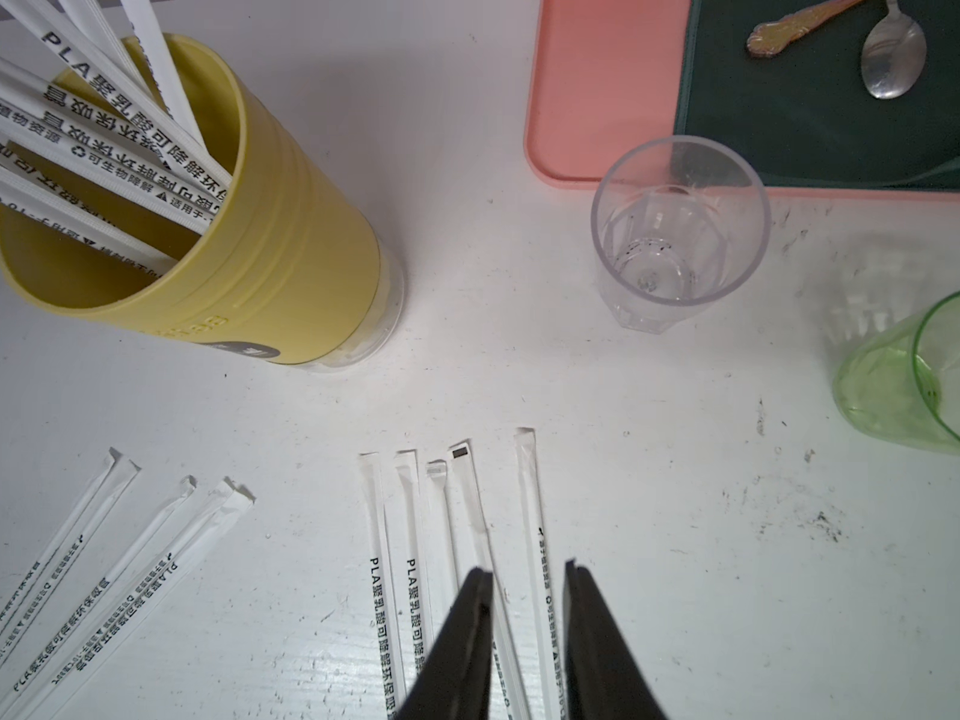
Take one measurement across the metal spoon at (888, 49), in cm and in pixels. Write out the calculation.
Actual size ~ 4.1 cm
Opposite edges: (867, 38), (922, 68)
Size in the image = sqrt((922 - 867)**2 + (68 - 38)**2) = 63 px
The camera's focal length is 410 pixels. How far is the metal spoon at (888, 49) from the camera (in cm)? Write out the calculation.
Depth = focal length * actual size / size in the image = 410 * 4.1 / 63 = 26.7 cm
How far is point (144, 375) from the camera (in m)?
0.321
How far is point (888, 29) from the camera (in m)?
0.279
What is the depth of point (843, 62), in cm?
28.8
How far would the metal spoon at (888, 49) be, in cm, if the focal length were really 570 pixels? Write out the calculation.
Depth = focal length * actual size / size in the image = 570 * 4.1 / 63 = 37.1 cm
